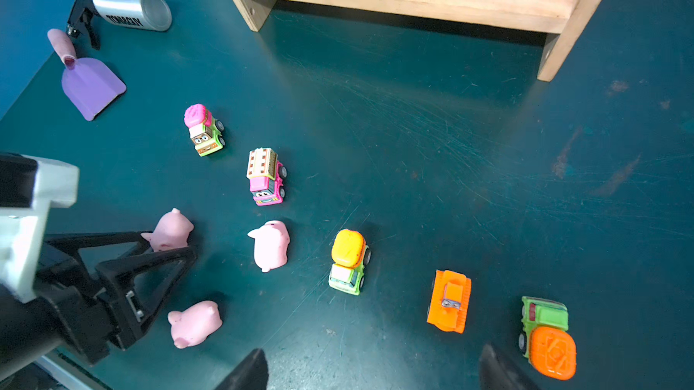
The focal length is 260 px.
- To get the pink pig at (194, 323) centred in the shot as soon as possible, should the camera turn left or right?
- left
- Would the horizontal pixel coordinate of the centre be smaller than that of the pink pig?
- no
